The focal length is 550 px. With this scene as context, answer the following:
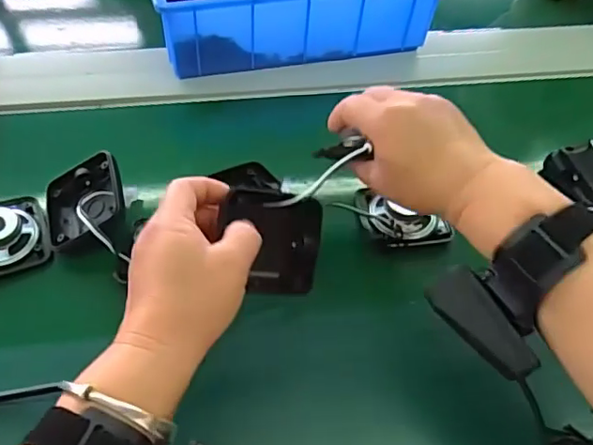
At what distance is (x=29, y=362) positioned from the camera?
39.0 cm

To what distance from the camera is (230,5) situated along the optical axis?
50.7 centimetres

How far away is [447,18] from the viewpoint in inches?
31.09

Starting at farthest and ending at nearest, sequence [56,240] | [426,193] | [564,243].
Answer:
[56,240]
[426,193]
[564,243]

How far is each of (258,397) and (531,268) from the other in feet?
0.743

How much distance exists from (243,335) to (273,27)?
0.300 m

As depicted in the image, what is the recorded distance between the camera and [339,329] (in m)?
0.436

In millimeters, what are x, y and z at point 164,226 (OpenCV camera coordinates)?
(-74, 2, 304)

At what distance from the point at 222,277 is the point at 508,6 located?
0.642m

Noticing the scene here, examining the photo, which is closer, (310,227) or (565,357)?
(565,357)

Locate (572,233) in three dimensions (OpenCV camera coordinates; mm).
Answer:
(144, 5, 294)

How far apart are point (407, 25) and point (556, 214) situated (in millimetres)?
341

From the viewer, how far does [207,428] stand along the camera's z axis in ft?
1.339

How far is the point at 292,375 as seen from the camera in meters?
0.430

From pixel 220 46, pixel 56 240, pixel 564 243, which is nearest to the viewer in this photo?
pixel 564 243

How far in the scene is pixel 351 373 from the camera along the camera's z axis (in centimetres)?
42.8

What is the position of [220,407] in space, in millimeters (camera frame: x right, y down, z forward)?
(-57, 139, 415)

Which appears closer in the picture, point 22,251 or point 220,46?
point 22,251

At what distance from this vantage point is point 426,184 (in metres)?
0.347

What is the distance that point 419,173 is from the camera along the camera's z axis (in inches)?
13.71

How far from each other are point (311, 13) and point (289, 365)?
1.097ft

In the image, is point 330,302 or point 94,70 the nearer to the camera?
point 330,302

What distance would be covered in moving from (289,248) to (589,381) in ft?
0.625
